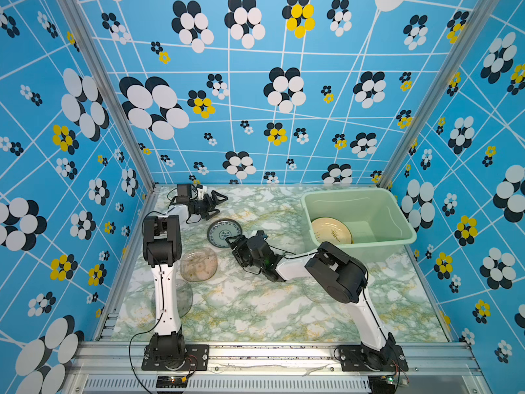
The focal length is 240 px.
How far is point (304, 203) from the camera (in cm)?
90.4
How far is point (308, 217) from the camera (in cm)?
86.5
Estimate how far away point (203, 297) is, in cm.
87.5
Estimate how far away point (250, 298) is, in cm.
87.4
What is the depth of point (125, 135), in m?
1.01
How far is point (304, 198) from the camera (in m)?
0.92
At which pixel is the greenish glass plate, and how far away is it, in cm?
(184, 295), 87.9 cm
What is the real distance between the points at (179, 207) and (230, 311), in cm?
40.1
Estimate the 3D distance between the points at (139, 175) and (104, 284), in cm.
52.1
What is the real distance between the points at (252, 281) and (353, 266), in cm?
43.7
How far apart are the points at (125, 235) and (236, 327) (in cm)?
61.4
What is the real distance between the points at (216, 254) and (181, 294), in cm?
19.5
